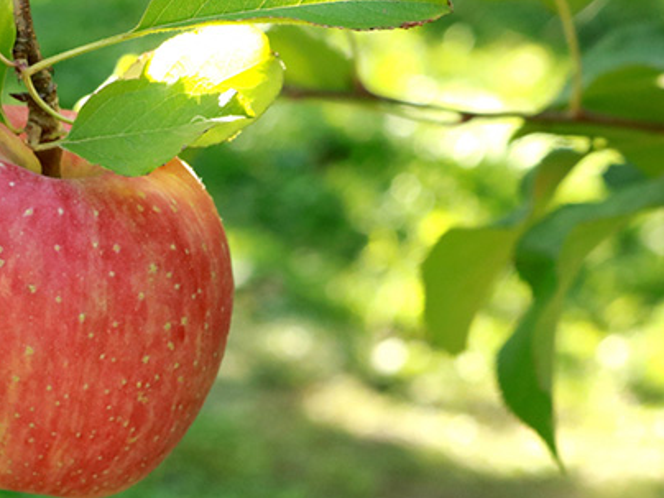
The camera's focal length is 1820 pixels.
Question: Which of the green leaf at (554, 281) and the spot at pixel (186, 293) is at the greater distance from the camera?
A) the spot at pixel (186, 293)
B) the green leaf at (554, 281)
Answer: B) the green leaf at (554, 281)

Question: How much distance separates the camera from the ripe apple on branch at (46, 308)?
A) 386 mm
B) 105 mm
C) 55 mm
D) 201 mm
Answer: A) 386 mm

Question: Estimate how far from the lens the spot at pixel (201, 61) is.
A) 374 mm
B) 712 mm
Answer: A) 374 mm

Question: Let me know the depth of the spot at pixel (10, 393).
A) 396 mm
B) 184 mm
Answer: A) 396 mm

Question: Let me know the depth of the spot at pixel (135, 303).
A) 718 mm
B) 391 mm
C) 213 mm
Answer: B) 391 mm

